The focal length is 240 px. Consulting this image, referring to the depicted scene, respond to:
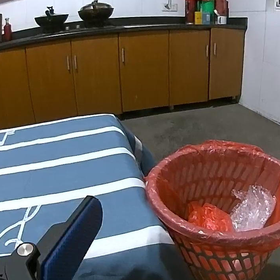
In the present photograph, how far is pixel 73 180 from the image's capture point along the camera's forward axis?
45.7cm

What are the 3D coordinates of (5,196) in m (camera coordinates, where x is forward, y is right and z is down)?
(0.416, -0.270, 0.109)

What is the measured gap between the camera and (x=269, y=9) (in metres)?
1.581

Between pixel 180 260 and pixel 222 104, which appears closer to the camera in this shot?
pixel 180 260

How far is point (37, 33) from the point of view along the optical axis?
2.074 m

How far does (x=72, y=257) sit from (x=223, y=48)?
7.233 feet

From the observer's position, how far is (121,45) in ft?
5.947

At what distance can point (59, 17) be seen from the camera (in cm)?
179.1

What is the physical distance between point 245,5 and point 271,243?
88.13 inches

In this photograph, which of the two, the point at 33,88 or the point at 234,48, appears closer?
the point at 33,88

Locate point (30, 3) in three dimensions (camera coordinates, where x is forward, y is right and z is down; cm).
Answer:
(193.4, -115.7, -125.9)

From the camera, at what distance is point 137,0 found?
7.074 ft

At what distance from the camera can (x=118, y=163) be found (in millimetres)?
500

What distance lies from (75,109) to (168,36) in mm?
958

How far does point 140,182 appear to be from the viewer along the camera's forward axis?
44.0cm

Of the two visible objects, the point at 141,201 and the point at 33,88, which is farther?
the point at 33,88

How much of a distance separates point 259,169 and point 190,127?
1.397 meters
